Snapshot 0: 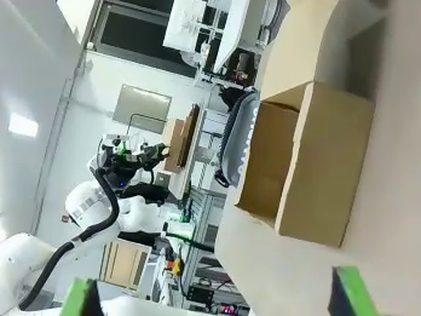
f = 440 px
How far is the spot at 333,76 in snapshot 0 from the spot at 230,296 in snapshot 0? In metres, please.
2.0 meters

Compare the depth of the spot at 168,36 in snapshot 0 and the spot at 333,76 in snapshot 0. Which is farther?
The spot at 168,36 in snapshot 0

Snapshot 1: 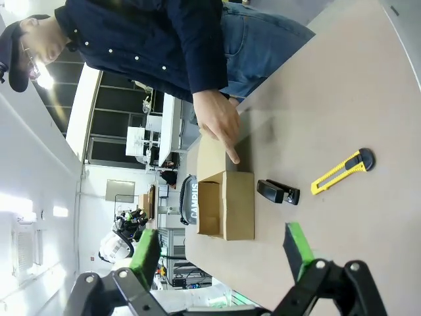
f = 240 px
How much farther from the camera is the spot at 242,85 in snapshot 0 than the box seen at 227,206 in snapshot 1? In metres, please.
4.4 meters

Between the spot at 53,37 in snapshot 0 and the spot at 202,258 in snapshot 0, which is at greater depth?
The spot at 53,37 in snapshot 0

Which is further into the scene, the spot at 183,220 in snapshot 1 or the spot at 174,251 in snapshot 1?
The spot at 174,251 in snapshot 1

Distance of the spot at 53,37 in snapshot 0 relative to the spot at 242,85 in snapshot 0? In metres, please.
2.3 meters

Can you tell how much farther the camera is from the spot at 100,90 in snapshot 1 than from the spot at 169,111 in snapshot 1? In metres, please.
4.0 meters

